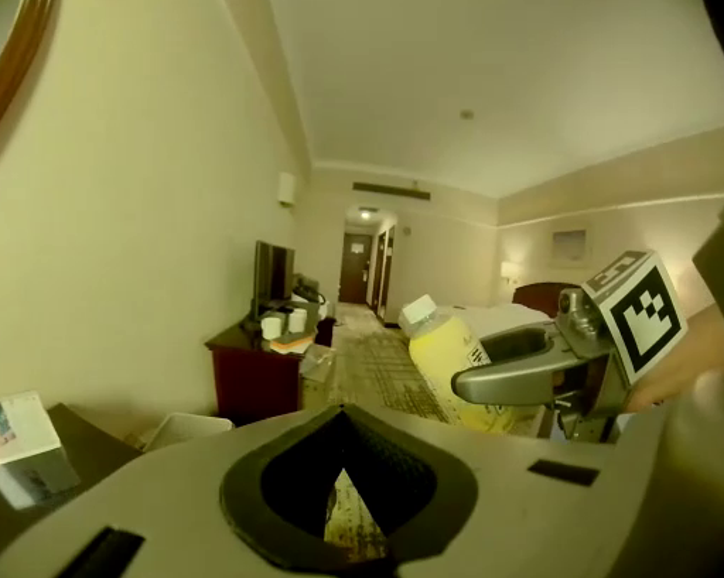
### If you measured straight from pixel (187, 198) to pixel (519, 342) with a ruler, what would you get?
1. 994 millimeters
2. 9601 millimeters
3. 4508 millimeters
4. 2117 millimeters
1.

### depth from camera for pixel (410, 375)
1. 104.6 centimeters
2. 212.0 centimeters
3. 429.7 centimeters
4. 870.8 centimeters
2.

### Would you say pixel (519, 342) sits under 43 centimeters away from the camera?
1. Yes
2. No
1.

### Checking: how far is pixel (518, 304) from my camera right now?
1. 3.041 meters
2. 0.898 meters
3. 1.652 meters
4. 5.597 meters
1.

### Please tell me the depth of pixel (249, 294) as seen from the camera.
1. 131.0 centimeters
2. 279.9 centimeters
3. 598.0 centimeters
1.

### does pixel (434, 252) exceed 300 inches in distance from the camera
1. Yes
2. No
2.

